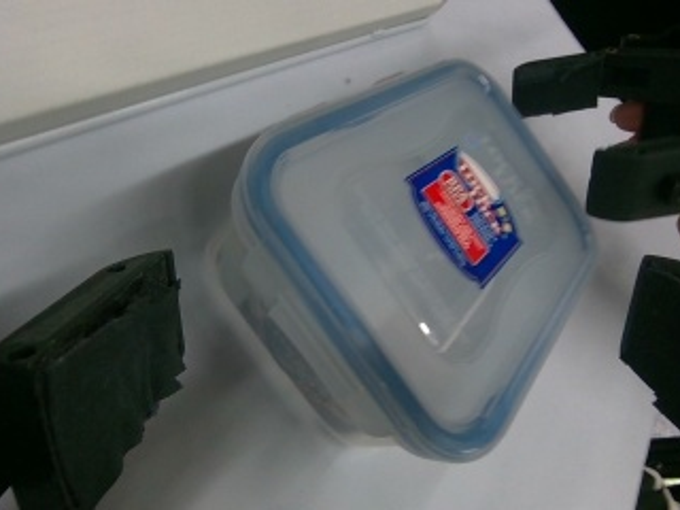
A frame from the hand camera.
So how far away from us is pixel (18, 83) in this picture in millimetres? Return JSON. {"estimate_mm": 118}
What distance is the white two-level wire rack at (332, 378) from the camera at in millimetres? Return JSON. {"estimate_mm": null}
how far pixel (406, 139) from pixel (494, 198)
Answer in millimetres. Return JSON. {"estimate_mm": 35}
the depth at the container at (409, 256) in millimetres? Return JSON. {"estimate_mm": 115}
